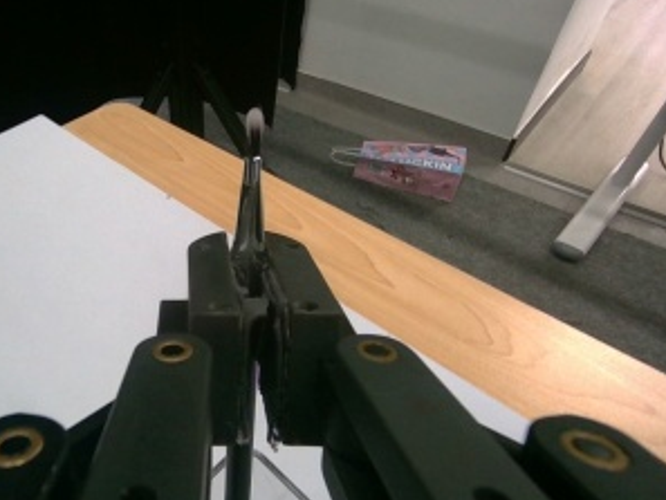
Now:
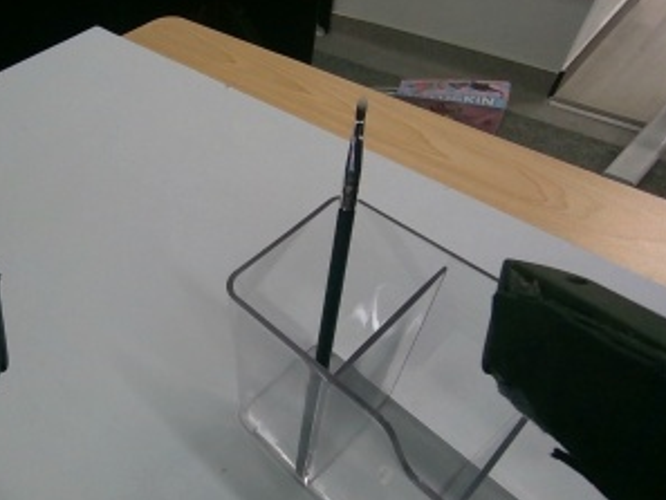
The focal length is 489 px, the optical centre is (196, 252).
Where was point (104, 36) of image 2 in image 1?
[45, 127]
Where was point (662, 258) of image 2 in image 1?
[608, 422]
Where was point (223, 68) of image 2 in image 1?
[169, 167]
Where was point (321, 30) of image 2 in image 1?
[286, 86]
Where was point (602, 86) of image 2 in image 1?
[551, 152]
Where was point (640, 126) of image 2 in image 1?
[587, 194]
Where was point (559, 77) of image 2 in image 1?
[512, 143]
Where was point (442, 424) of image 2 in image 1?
out of view
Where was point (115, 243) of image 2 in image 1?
[28, 395]
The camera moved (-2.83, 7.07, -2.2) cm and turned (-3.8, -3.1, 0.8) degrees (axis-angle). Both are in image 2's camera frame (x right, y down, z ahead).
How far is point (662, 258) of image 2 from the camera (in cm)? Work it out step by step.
In image 1: (608, 422)
Lens distortion: small
Without the rotation = (608, 422) rotated by (3.8, 3.1, -0.8) degrees = (648, 388)
Shift in y = 388 - 258 = 130 px
Pixels from centre = 388 - 252 = 136 px
Depth = (focal length × move down - pixels from centre × move ahead) / shift = (489 × 7.07 - 136 × (-2.2)) / 130 = (3457.23 - (-299.2)) / 130 = 3756.43 / 130 = 28.9 cm
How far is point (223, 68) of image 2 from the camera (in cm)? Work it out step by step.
In image 1: (169, 167)
Lens distortion: small
Without the rotation = (169, 167) rotated by (3.8, 3.1, -0.8) degrees = (194, 134)
Shift in y = 134 - 68 = 66 px
Pixels from centre = 134 - 252 = -118 px
Depth = (focal length × move down - pixels from centre × move ahead) / shift = (489 × 7.07 - (-118) × (-2.2)) / 66 = (3457.23 - 259.6) / 66 = 3197.63 / 66 = 48.4 cm
